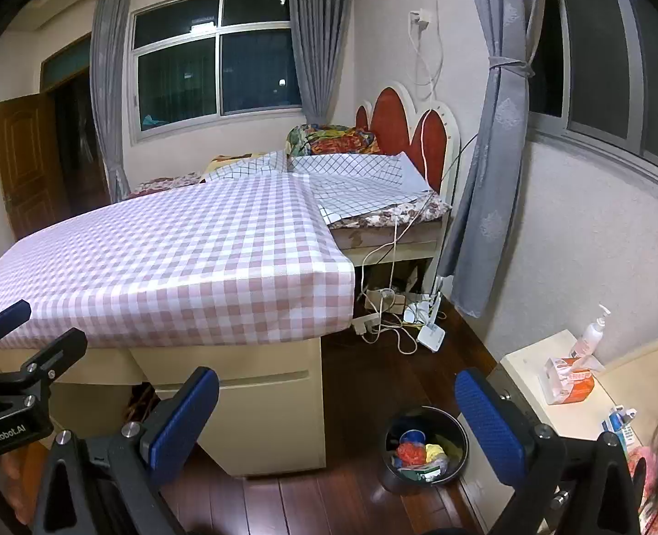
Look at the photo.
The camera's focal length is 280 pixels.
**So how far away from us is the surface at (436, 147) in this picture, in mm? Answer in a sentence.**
The depth of the surface at (436, 147) is 1159 millimeters.

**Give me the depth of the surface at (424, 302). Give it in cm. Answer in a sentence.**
Seen from the camera, the surface at (424, 302) lies at a depth of 139.2 centimeters.

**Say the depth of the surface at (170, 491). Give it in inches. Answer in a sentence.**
Looking through the camera, the surface at (170, 491) is about 23.3 inches away.

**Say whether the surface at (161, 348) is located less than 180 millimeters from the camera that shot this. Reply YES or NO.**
NO.

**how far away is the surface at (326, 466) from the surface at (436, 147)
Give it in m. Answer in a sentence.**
The actual distance between the surface at (436, 147) and the surface at (326, 466) is close to 1.359 meters.

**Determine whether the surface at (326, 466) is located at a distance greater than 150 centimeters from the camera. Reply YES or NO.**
NO.

